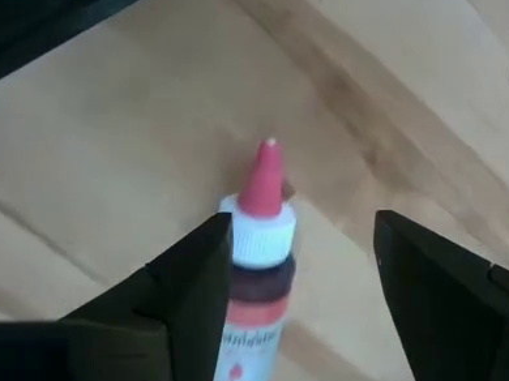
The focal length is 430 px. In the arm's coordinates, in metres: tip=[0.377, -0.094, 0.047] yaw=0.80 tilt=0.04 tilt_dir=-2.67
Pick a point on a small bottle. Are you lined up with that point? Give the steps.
Small bottle: at (262, 213)
Going straight down, the gripper lands at: (307, 162)
Gap right in the picture ≈ -0.016 m
Gap up in the picture ≈ -0.010 m
Picture right, in the arm's axes = (cos(yaw), sin(yaw)) = (cos(0.80), sin(0.80)) = (0.697, 0.717)
Picture up, in the arm's axes = (-sin(yaw), cos(yaw)) = (-0.717, 0.697)
Move = gap right * picture right + gap up * picture up = -0.016 * (0.697, 0.717) + (-0.010) * (-0.717, 0.697) = (-0.004, -0.018) m
Target = tip + move = (0.377, -0.094) + (-0.004, -0.018) = (0.373, -0.112) m
Length of the move = sqrt((-0.004)^2 + (-0.018)^2) = 0.018 m
Lined up (within 0.02 m)? 0.018 < 0.02, so yes
